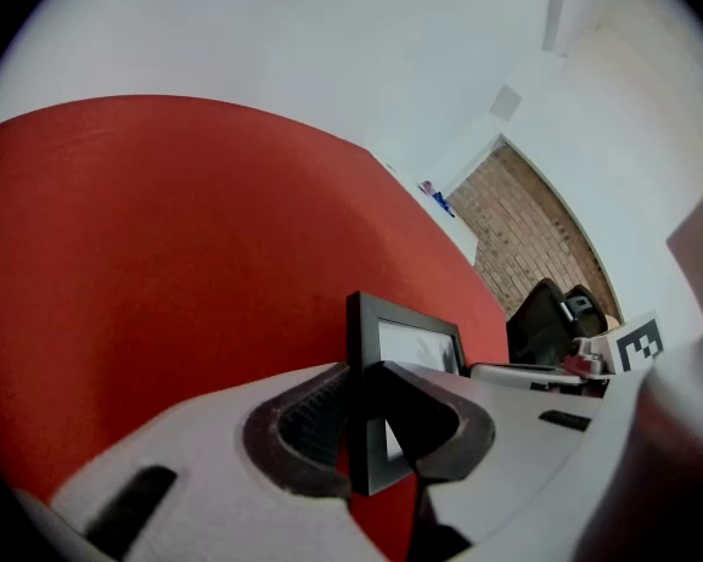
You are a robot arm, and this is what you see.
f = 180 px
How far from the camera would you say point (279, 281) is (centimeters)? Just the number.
13.7

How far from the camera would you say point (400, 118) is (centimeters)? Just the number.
56.6

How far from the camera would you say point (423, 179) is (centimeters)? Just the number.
114.1

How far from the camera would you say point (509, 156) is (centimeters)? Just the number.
94.7

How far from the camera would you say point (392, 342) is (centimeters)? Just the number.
12.0

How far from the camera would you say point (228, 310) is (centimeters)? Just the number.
10.5

